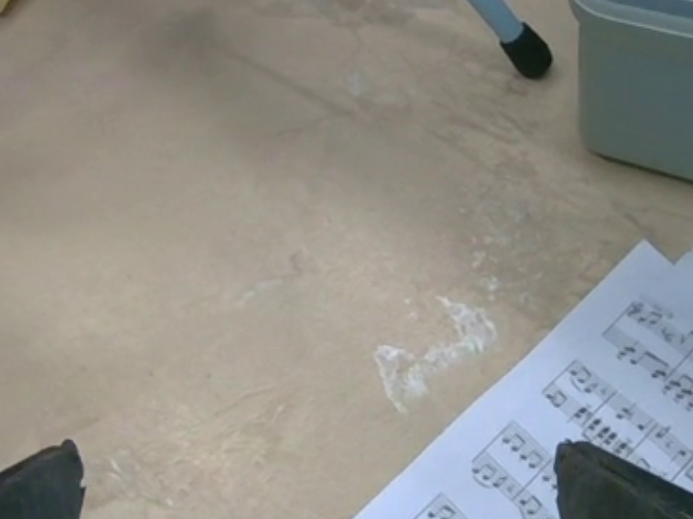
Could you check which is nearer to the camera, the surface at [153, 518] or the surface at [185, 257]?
surface at [153, 518]
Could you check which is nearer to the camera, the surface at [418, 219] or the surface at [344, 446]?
surface at [344, 446]
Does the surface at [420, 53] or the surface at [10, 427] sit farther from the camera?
surface at [420, 53]
